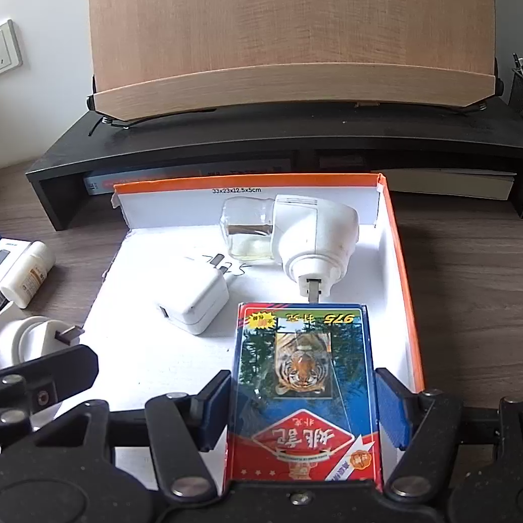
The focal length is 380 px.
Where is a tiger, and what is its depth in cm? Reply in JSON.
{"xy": [302, 378], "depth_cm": 13.3}
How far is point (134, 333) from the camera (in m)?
0.24
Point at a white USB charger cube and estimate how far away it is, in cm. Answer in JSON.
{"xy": [193, 304], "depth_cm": 22.4}
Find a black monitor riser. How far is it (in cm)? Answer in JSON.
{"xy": [299, 145], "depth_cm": 27.5}
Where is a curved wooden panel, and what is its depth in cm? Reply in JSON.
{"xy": [294, 24], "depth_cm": 26.9}
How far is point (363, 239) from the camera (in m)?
0.29
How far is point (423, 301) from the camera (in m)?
0.26
